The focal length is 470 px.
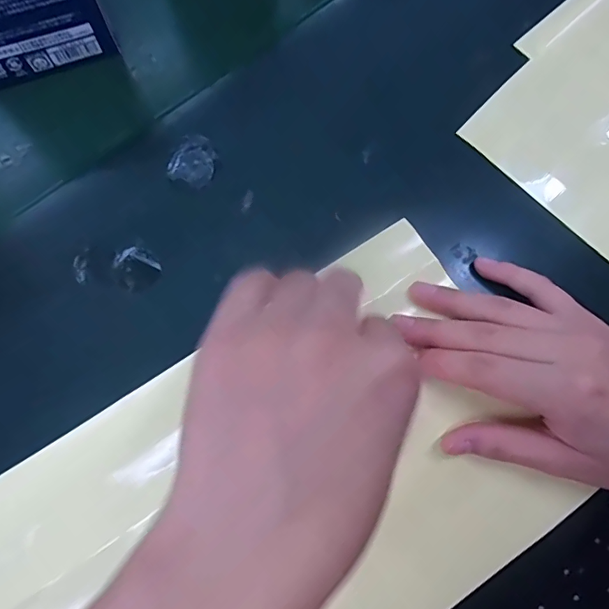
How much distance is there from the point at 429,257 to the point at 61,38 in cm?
23.7

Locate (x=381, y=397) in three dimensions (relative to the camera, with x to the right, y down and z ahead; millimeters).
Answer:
(21, 26, 130)

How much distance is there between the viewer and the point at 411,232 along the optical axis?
256 millimetres

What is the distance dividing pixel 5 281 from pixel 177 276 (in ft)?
0.566

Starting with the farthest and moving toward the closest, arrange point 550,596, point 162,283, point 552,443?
point 550,596 → point 162,283 → point 552,443

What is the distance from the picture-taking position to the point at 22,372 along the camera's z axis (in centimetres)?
34.7

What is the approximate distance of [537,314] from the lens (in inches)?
8.84

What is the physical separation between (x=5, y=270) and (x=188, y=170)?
0.582ft

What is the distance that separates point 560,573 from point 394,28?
423mm

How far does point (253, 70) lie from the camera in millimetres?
401

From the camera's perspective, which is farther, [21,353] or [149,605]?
[21,353]

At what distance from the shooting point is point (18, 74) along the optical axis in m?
0.272

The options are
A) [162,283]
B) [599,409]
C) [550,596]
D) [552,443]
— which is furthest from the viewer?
[550,596]

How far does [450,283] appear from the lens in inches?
9.90

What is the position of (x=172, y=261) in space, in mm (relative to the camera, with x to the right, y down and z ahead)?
(-71, -23, 251)

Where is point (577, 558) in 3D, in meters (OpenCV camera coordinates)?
(0.197, 0.183, 0.338)

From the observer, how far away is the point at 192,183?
0.261 m

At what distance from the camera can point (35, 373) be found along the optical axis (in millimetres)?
349

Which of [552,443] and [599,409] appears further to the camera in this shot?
[552,443]

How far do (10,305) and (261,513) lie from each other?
303mm

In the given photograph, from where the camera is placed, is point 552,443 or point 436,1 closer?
point 552,443

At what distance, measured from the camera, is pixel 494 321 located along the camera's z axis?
22.5 centimetres

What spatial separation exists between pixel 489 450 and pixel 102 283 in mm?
211
